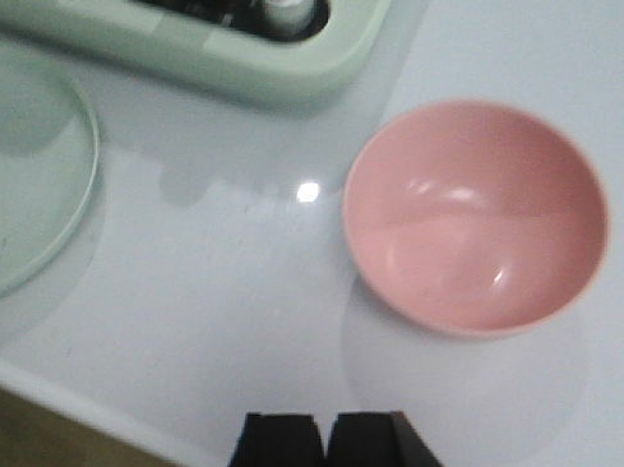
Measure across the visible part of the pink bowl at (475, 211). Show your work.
True span ≈ 13.0 cm
Edges: (343, 206), (606, 230)
Span in pixels = sqrt((606 - 343)^2 + (230 - 206)^2) = 264 px
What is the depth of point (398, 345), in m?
0.356
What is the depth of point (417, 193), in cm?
38.0
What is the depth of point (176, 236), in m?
0.381
